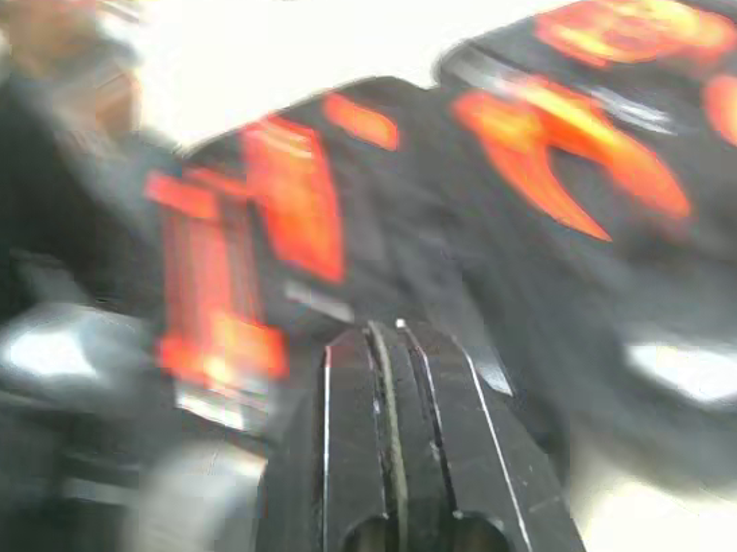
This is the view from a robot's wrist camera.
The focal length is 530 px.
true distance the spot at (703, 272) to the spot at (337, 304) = 0.116 metres.
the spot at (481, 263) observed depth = 0.176 metres.
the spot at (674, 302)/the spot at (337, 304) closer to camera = The spot at (674, 302).
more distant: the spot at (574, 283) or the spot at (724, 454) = The spot at (574, 283).
